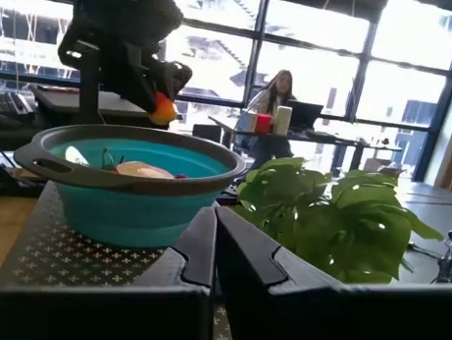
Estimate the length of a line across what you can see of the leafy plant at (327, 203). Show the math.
Actual span ≈ 14.8 cm
Edges: (267, 163), (402, 253)
Span in the image = √((402 − 267)² + (253 − 163)²) = 162 px
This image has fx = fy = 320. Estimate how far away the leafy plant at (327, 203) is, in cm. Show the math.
Depth = focal length × actual span ÷ span in the image = 320 × 14.8 ÷ 162 = 29.2 cm
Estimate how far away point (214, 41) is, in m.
3.617
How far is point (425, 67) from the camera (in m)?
4.293
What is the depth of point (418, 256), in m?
2.589
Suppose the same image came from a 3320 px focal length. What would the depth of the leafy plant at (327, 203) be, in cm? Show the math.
Depth = focal length × actual span ÷ span in the image = 3320 × 14.8 ÷ 162 = 303.3 cm
